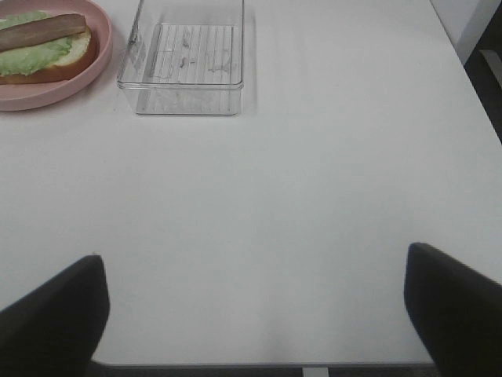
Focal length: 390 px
<question>Lateral offset direction of the plate at (25,96) relative to the TCP: left or right?</question>
<answer>Left.</answer>
<question>The plate at (25,96) is how far from the camera?</question>
<answer>About 42.4 centimeters.</answer>
